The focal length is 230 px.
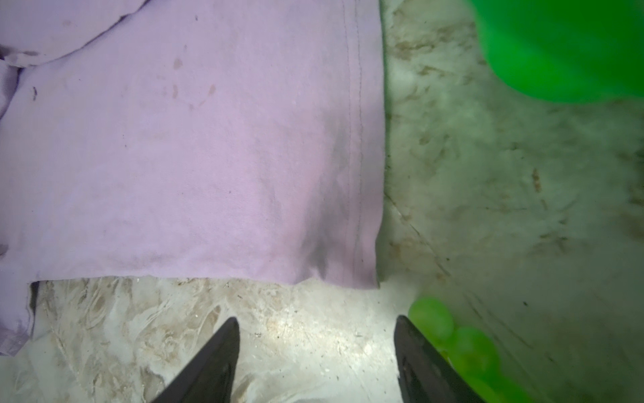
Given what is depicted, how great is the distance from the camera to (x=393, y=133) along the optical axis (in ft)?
0.383

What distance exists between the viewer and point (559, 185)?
0.301ft

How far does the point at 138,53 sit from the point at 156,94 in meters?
0.045

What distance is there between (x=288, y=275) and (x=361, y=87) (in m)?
0.111

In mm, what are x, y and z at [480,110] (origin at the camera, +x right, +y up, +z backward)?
(74, 38, -102)

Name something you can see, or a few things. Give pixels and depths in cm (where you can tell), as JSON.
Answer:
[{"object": "balls", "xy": [467, 348], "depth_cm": 9.2}, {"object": "basket", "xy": [564, 45]}]

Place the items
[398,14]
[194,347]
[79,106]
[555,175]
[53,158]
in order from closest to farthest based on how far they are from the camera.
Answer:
[555,175], [398,14], [194,347], [79,106], [53,158]

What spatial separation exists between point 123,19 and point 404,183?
0.278 meters

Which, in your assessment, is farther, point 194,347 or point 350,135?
point 194,347

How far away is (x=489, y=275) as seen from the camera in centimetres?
10.1

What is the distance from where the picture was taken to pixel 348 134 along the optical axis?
12.5 centimetres

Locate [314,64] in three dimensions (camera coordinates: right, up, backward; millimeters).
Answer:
(-2, 73, -131)

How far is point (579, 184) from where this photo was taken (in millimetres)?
90

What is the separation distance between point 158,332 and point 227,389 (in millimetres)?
156

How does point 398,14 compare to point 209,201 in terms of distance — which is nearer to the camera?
point 398,14

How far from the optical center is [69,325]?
10.01 inches

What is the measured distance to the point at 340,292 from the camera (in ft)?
0.420

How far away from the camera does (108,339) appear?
0.223 m
